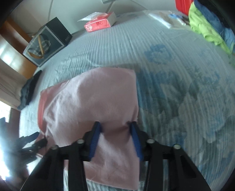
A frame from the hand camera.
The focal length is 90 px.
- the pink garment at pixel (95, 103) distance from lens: 13.9 cm.
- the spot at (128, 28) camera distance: 24.0 cm.
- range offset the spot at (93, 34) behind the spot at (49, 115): 12.6 cm.
